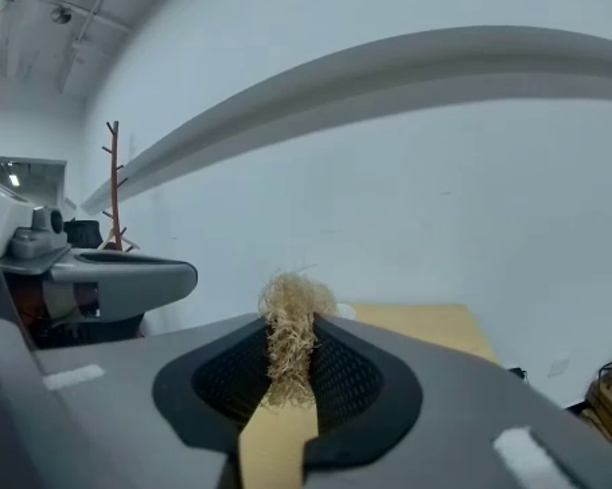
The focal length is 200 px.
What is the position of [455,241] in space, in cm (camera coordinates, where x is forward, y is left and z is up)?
(51.6, -42.5, -0.2)

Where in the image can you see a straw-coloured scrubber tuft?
[292, 305]

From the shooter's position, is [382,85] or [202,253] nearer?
[382,85]

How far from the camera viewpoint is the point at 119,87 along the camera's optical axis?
92.8 cm

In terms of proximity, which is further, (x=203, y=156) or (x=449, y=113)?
(x=203, y=156)

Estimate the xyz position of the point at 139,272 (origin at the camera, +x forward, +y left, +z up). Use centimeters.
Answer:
(10.6, 10.4, -2.1)

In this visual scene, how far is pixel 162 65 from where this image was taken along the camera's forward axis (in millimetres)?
673

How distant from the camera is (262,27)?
0.448 metres

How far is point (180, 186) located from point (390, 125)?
3.292 ft

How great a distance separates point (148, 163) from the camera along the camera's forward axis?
97.2cm

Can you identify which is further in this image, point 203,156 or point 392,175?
point 203,156

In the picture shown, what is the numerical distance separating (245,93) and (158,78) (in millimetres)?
713

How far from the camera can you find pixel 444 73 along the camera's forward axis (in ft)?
1.370

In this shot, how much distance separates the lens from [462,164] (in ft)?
1.537

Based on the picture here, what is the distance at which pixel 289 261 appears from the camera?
737 mm

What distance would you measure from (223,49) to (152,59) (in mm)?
717

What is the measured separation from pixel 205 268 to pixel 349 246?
2.309 feet

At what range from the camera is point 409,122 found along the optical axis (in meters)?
0.498
